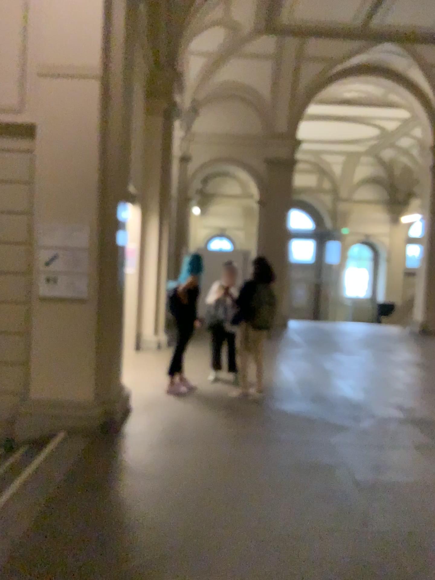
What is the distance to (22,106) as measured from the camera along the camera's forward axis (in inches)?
172

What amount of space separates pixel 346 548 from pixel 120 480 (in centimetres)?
155

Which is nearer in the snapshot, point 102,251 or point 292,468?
point 292,468

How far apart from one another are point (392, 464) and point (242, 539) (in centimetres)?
169

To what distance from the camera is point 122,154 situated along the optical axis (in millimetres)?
4688

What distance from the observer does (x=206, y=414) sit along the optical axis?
16.2ft

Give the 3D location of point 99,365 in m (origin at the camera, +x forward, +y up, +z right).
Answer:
(4.60, -0.71, -1.10)

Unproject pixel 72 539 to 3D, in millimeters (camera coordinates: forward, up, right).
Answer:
(2695, -1362, -792)

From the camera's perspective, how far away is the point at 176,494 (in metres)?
3.28

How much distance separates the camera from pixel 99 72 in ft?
14.3

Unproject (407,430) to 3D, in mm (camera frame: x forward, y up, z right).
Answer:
(4680, -1341, 1786)

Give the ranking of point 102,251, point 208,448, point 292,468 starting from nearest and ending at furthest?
point 292,468
point 208,448
point 102,251

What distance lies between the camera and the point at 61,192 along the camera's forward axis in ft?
14.2

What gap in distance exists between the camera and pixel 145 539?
273cm

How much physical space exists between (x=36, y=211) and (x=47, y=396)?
64.9 inches

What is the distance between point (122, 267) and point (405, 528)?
3154 millimetres

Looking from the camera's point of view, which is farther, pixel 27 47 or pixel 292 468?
pixel 27 47

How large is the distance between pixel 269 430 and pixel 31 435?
2120 mm

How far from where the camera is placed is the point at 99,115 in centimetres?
436

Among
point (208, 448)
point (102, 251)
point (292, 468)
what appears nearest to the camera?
point (292, 468)

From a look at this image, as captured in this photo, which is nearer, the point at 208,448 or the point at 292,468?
the point at 292,468

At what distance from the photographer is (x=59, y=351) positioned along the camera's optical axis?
4.42 meters

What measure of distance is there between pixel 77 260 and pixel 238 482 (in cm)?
229
